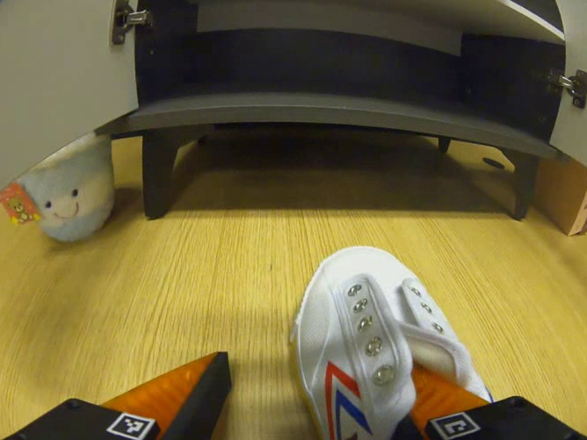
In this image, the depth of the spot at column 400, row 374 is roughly 9.1 centimeters.
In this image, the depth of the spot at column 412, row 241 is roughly 26.9 centimeters.
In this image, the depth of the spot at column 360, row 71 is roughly 42.6 centimeters.
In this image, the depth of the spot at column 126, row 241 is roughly 25.5 centimeters.
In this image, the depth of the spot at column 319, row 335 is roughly 14.1 centimeters.
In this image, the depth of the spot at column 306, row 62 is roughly 41.3 centimeters.
